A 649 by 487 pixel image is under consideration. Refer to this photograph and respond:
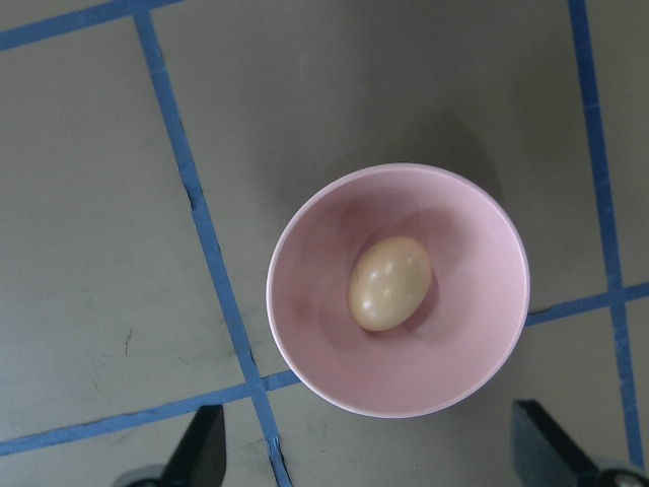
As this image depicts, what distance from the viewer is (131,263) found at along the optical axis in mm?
287

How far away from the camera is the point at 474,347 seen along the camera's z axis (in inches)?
10.28

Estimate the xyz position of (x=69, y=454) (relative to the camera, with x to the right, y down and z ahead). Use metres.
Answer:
(-0.173, 0.141, 0.312)

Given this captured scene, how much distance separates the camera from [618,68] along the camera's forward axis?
269mm

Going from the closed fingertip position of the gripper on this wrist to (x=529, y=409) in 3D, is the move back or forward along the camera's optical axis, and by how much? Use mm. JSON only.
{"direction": "back", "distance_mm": 24}

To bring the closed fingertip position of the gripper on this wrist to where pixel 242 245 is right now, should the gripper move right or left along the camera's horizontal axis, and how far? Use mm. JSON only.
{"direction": "left", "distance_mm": 64}

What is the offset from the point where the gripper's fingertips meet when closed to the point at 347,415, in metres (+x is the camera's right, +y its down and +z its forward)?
(0.000, 0.056, 0.151)

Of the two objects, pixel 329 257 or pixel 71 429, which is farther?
pixel 71 429

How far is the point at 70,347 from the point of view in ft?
0.974

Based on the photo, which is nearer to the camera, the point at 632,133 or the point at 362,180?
the point at 362,180

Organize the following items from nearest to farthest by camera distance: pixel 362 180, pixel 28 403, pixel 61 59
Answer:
pixel 362 180 < pixel 61 59 < pixel 28 403

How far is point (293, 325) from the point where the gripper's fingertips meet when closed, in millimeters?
99

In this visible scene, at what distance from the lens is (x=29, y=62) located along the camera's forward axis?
262 mm

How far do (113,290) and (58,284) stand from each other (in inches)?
1.32

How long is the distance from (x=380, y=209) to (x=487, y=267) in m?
0.066

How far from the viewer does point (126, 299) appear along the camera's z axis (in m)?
0.291

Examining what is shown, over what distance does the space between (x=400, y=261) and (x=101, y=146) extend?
18.4 cm

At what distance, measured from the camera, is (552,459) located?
4.64 inches

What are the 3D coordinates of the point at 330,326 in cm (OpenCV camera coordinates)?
(0.1, 5.0, 27.9)

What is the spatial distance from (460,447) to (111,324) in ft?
0.799

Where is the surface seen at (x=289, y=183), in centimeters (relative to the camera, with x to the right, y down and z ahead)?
(-2.3, -3.5, 27.8)

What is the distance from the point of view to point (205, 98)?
268 millimetres

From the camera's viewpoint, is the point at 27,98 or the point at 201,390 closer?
the point at 27,98

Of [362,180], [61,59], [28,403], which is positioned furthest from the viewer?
[28,403]

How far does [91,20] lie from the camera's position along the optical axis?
0.258 metres

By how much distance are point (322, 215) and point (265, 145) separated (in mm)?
61

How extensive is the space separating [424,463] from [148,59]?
0.308 meters
